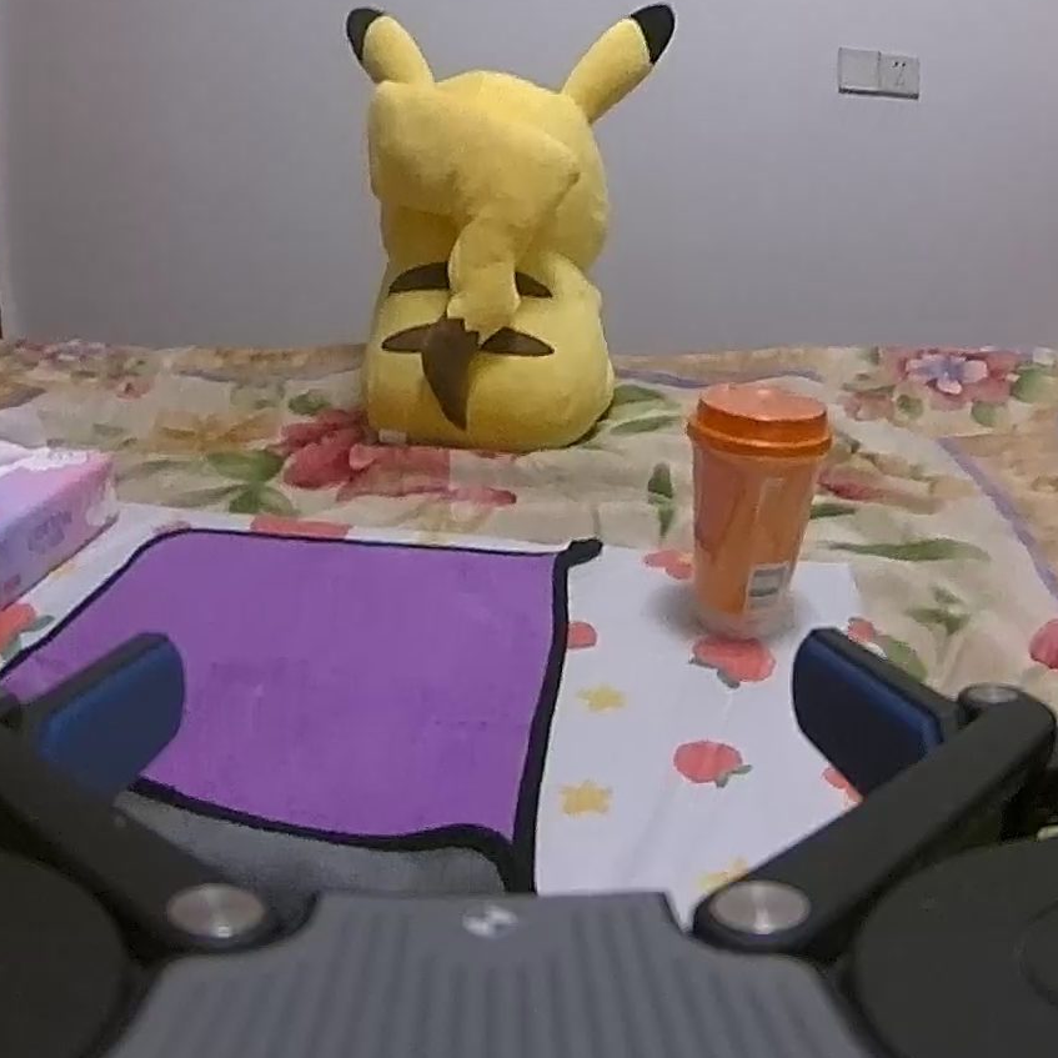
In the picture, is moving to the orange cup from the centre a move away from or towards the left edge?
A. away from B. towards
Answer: A. away from
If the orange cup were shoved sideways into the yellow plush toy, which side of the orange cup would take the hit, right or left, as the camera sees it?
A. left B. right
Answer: A. left
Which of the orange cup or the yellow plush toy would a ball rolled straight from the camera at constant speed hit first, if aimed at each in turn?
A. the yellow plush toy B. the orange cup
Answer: B. the orange cup
